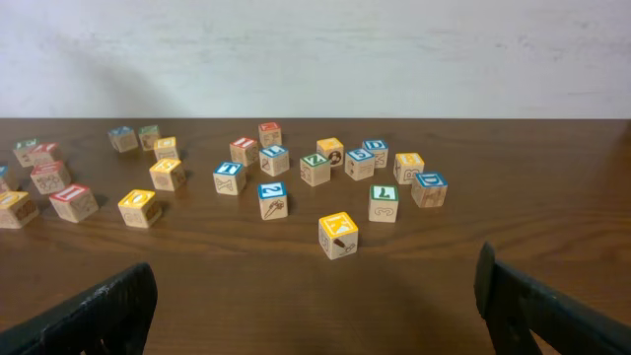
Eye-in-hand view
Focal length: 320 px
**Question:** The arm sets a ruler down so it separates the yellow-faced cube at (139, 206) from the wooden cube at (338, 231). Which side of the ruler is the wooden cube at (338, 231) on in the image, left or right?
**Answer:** right

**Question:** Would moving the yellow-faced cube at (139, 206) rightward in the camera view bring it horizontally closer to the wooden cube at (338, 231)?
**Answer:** yes

